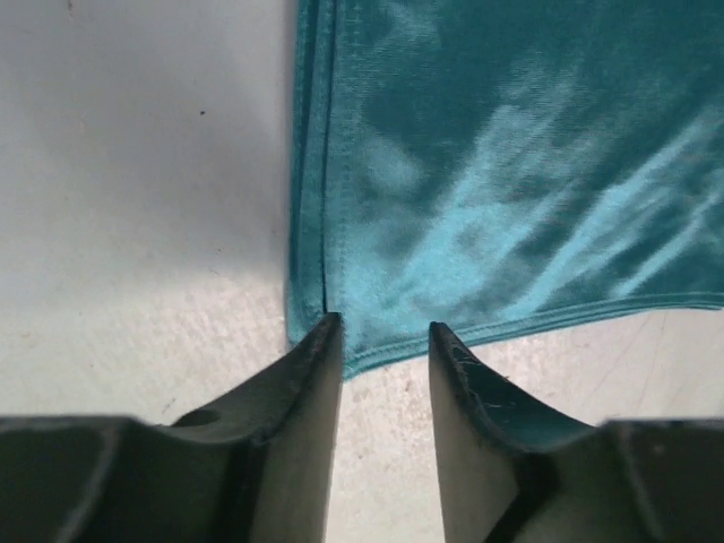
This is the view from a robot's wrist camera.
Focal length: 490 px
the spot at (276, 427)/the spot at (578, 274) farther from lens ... the spot at (578, 274)
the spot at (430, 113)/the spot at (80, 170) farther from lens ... the spot at (430, 113)
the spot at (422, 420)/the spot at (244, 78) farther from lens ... the spot at (422, 420)
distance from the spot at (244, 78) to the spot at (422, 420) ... 16cm
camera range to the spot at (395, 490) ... 24cm
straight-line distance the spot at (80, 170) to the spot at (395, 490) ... 20cm
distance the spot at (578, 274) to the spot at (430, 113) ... 11cm
